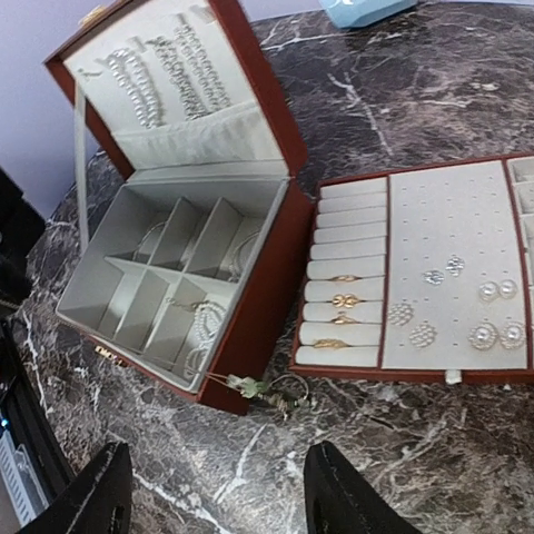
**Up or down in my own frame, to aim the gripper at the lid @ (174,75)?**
Up

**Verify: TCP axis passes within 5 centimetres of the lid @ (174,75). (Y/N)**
N

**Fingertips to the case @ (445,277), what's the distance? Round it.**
Roughly 19 centimetres

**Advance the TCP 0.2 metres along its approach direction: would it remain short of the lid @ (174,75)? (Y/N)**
Y

